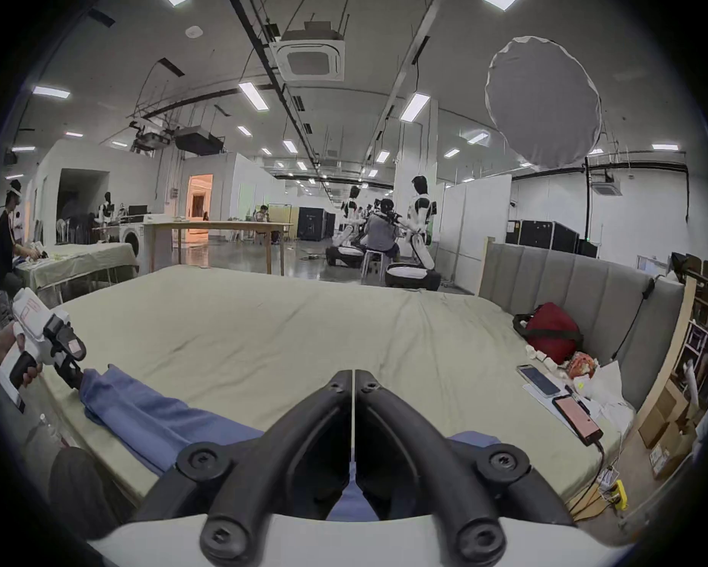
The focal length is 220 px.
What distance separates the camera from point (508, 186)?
2104mm

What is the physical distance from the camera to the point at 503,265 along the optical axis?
3.166ft

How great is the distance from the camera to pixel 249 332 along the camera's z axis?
1.773 feet

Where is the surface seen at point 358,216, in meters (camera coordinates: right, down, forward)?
(0.080, -1.220, 3.840)

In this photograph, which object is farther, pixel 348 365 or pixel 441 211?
pixel 441 211

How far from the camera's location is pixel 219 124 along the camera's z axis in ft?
17.834

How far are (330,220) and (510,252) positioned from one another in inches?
307.23

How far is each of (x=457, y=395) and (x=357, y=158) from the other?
9196mm

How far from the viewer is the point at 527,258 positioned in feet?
2.585

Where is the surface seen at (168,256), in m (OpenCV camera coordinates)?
(-2.493, -0.355, 2.204)

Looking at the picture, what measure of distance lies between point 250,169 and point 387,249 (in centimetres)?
654.8

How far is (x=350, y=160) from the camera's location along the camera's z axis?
7.911 meters

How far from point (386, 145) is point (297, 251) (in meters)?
4.829

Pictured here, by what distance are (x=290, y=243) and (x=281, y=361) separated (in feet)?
21.830

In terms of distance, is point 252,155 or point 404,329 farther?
point 252,155

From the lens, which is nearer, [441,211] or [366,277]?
[366,277]

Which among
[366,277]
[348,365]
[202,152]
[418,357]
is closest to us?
[348,365]

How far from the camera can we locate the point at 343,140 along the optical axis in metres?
7.460

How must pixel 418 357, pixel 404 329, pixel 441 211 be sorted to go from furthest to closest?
pixel 441 211, pixel 404 329, pixel 418 357

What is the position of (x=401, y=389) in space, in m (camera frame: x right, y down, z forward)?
(0.094, 0.212, 0.394)

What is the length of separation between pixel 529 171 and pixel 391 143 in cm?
522.6

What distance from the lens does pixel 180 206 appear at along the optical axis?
5740mm

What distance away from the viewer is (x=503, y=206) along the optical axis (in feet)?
7.342
